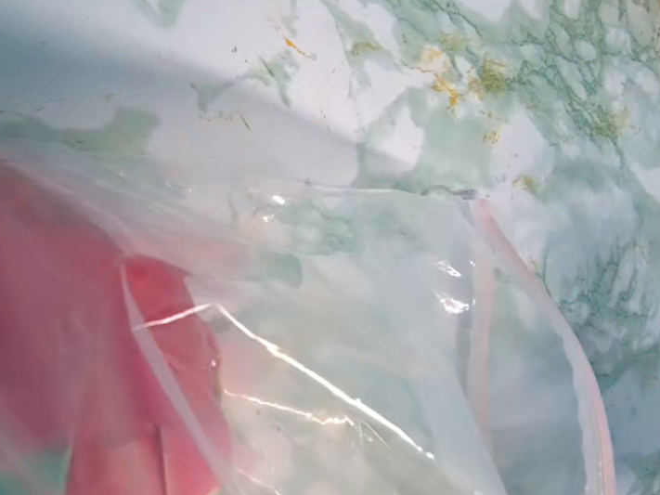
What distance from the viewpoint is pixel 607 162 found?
0.440 meters

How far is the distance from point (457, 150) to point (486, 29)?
0.215 ft

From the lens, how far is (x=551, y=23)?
40.0 centimetres

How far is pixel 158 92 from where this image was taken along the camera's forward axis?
0.742 feet

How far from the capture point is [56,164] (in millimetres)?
197

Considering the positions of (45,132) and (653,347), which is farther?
(653,347)

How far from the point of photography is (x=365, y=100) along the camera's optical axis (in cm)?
29.6

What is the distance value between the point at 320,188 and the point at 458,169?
0.094 meters

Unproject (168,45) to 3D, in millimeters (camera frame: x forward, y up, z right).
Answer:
(230, 69, -60)

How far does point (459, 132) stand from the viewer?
34.0cm

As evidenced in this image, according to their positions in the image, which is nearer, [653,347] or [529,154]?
[529,154]

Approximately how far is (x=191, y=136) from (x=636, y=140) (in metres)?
0.344

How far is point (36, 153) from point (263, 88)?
97 millimetres

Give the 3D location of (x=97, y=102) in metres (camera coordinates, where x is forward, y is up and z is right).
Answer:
(0.210, 0.046, -0.080)

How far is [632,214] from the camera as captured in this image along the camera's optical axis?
461 mm

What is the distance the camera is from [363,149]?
0.965ft
